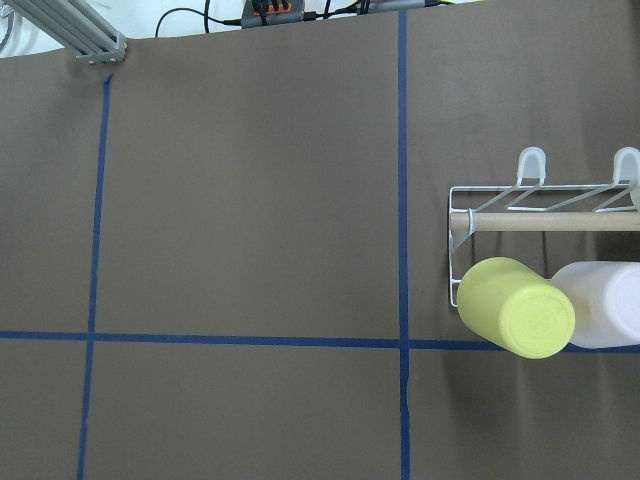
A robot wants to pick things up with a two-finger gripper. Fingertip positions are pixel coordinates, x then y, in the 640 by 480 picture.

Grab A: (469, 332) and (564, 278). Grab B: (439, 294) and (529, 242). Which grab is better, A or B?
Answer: A

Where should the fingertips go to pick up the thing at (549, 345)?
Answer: [[472, 337], [554, 273]]

